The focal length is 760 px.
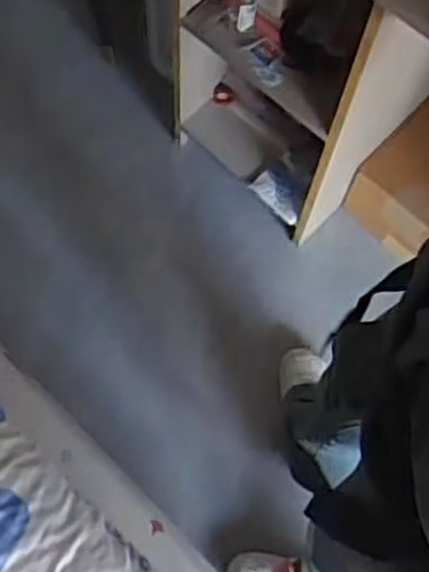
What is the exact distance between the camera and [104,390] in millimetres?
1383

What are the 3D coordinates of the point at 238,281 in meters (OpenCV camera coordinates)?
(0.046, -0.009, 1.455)

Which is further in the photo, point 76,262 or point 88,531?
point 76,262

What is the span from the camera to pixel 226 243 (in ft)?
4.740

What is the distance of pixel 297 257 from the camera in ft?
4.792

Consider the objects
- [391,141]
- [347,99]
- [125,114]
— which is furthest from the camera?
[125,114]

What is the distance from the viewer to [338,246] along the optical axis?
146.0 centimetres

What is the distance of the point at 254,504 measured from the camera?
4.415 feet

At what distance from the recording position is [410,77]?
116.3 centimetres

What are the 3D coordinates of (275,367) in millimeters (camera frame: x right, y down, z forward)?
(114, 151, 1443)

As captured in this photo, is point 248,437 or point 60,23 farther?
point 60,23

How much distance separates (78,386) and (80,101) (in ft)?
2.222

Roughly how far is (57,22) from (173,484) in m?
1.068

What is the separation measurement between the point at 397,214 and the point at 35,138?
0.780 meters

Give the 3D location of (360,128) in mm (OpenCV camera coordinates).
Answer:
(245, -263, 1252)

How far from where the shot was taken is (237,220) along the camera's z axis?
1.439 meters

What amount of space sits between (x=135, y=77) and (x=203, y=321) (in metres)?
0.563

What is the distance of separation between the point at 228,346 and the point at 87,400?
27.9cm

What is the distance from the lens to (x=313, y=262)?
1464mm

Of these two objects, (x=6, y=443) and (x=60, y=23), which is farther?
(x=60, y=23)

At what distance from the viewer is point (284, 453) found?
1.392m

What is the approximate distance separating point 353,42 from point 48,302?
27.54 inches

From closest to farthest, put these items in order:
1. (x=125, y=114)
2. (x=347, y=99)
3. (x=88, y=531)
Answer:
1. (x=88, y=531)
2. (x=347, y=99)
3. (x=125, y=114)
